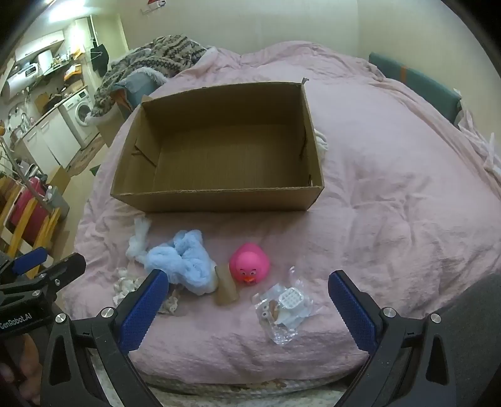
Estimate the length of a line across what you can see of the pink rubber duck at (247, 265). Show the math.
True span: about 4.6 cm
Opposite edges: (233, 278), (264, 252)
Apparent span = sqrt((264 - 233)^2 + (278 - 252)^2) = 40 px
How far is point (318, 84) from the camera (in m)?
0.695
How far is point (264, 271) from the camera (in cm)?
20.7
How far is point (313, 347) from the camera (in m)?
0.154
